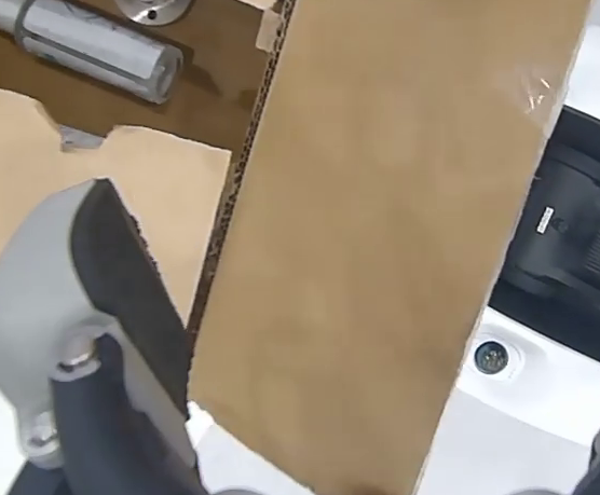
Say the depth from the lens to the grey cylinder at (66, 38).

Maybe 0.321 metres.

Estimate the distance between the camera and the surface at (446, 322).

I'd say 0.187 metres.

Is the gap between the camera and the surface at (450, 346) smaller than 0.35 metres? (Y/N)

Y

